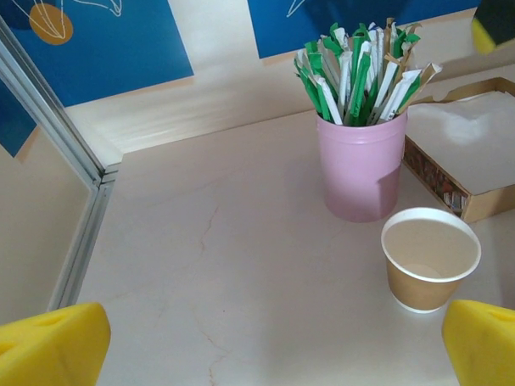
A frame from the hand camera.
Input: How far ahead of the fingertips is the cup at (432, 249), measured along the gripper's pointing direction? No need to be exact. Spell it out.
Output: Twenty-four centimetres.
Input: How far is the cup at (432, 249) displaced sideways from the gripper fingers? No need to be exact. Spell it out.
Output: Eighteen centimetres to the right.
